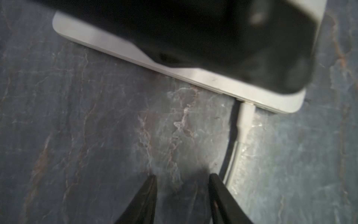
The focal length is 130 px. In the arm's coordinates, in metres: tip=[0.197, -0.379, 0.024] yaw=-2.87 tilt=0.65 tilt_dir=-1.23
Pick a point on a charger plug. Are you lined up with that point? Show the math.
Charger plug: at (246, 114)
Where the gripper would land if it went straight down: (180, 178)
Offset right in the image ≈ 0.052 m
Offset up in the image ≈ 0.048 m
Image right, in the arm's axes = (cos(yaw), sin(yaw)) = (cos(-2.87), sin(-2.87)) = (-0.963, -0.268)
Image up, in the arm's axes = (-sin(yaw), cos(yaw)) = (0.268, -0.963)
Move = offset right × image right + offset up × image up = 0.052 × (-0.963, -0.268) + 0.048 × (0.268, -0.963) = (-0.037, -0.060) m
New position = tip + move = (0.197, -0.379) + (-0.037, -0.060) = (0.160, -0.439) m
Distance to move = √((-0.037)² + (-0.060)²) = 0.070 m
Lined up (within 0.02 m)? 0.070 ≥ 0.02, so no
